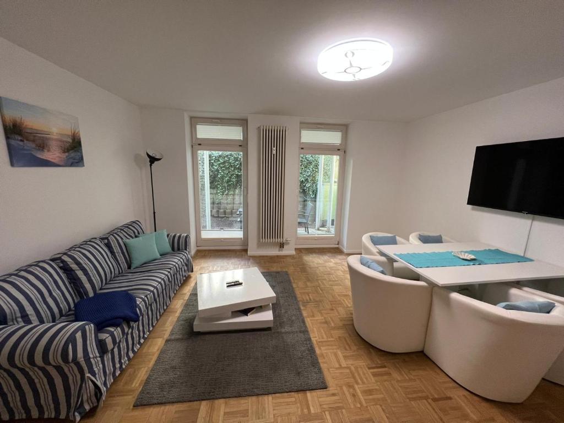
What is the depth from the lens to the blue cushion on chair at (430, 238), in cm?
291.8
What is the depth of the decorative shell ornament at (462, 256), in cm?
216.0
